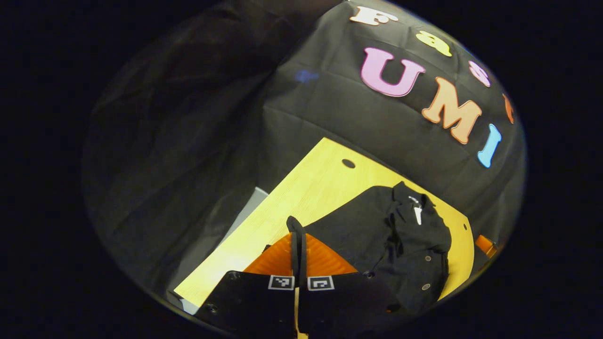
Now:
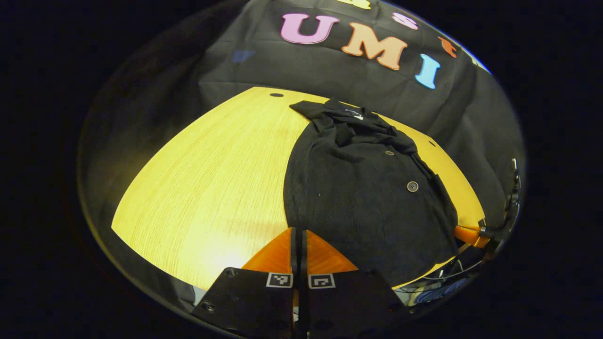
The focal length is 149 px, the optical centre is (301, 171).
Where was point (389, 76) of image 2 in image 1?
[455, 151]
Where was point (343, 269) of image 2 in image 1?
on the gripper
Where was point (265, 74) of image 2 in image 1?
[337, 121]
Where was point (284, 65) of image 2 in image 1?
[359, 117]
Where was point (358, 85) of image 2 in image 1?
[423, 157]
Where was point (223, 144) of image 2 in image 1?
hidden
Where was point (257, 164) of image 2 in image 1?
hidden
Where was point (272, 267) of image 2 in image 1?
on the gripper
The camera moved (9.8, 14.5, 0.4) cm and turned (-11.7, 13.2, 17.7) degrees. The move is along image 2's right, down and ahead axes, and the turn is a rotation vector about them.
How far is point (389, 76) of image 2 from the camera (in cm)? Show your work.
In image 1: (455, 151)
Lens distortion: too large to triangulate
Estimated depth ≈ 51.6 cm
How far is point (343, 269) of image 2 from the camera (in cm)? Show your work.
In image 1: it moves with the camera, so can't triangulate
Estimated depth ≈ 7.4 cm
